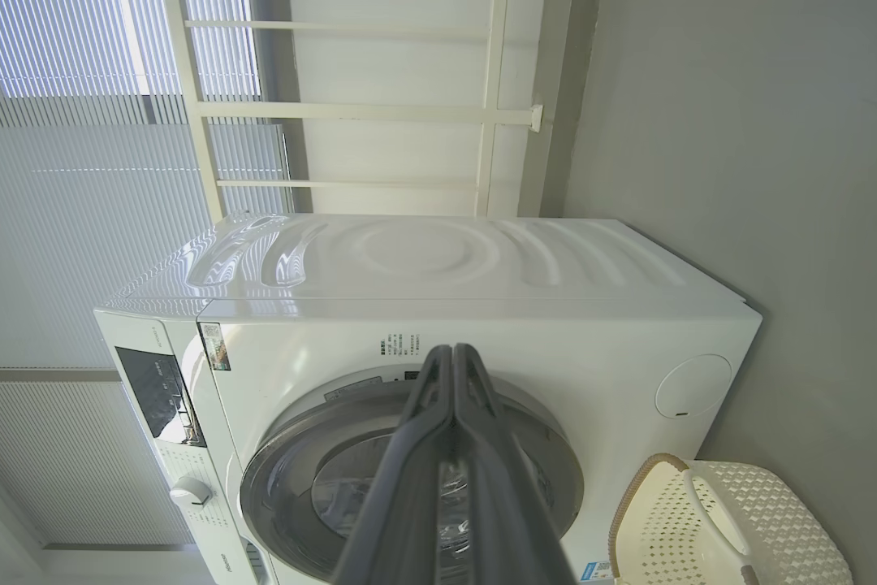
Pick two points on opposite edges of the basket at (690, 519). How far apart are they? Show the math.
True size ≈ 24.4 cm
Edges: (614, 519), (815, 519)
Size in pixels = 815 − 614 = 201 px
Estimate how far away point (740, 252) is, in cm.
52.2
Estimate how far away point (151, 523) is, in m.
1.78
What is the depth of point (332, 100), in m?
1.03
